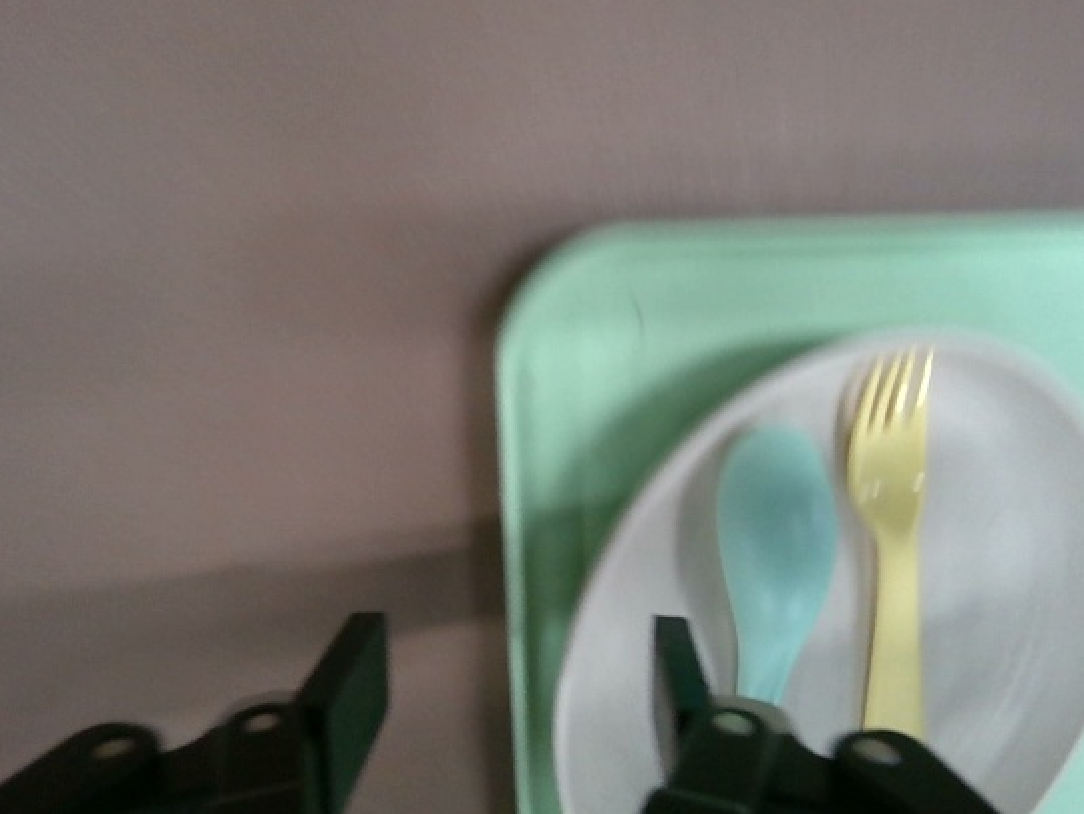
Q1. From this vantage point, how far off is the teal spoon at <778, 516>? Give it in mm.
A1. The camera is 213 millimetres from the teal spoon at <778, 516>.

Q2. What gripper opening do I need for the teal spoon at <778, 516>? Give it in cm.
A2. Probably around 3.4 centimetres.

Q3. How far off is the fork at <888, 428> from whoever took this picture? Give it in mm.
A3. Roughly 221 millimetres from the viewpoint.

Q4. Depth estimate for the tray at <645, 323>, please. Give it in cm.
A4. Estimated at 20.0 centimetres.

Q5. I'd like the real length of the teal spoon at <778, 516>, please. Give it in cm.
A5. My estimate is 7.0 centimetres.

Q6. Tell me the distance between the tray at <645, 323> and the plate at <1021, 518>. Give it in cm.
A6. About 14.1 centimetres.

